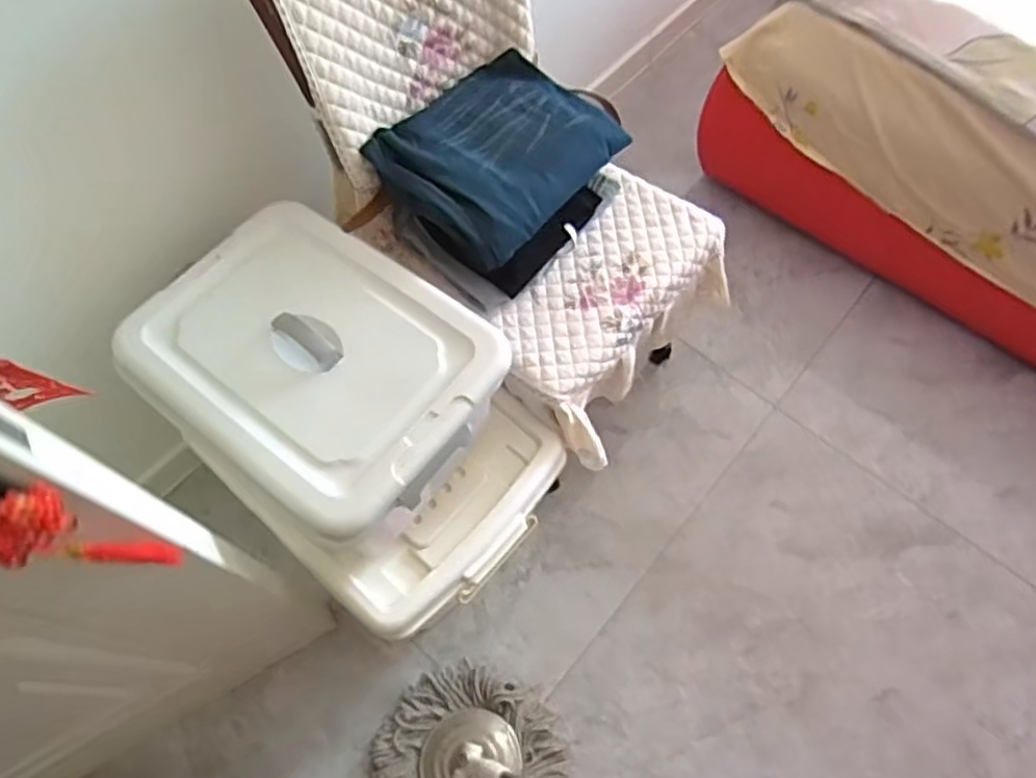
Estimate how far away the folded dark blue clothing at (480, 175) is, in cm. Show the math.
Endpoints: (421, 217), (557, 83)
Physical size ~ 26.8 cm
Apparent size = sqrt((557 - 421)**2 + (217 - 83)**2) = 191 px
Focal length ~ 710 px
Depth = focal length * physical size / apparent size = 710 * 26.8 / 191 = 99.6 cm
